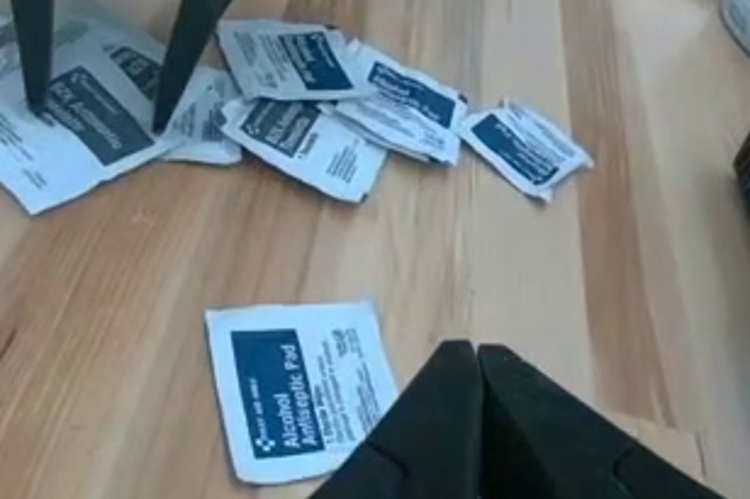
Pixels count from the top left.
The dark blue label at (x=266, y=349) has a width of 0.7 in.
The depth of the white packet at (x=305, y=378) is 8.5 in.
